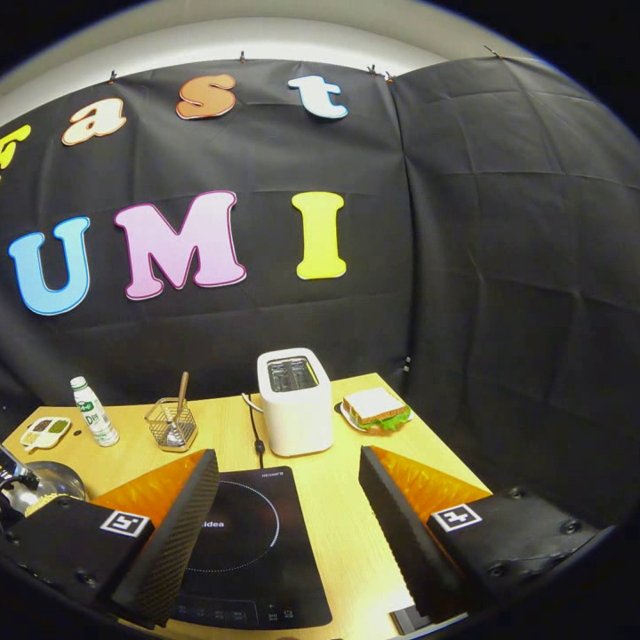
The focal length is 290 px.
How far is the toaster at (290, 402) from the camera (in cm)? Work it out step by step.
Actual span ≈ 12.2 cm
Opposite edges: (262, 405), (332, 399)
Span in pixels = √((332 - 262)² + (405 - 399)²) = 70 px
Depth = focal length × actual span / span in pixels = 290 × 12.2 / 70 = 50.5 cm
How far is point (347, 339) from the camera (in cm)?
99.6
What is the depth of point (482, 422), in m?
0.782
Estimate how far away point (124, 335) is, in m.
0.810
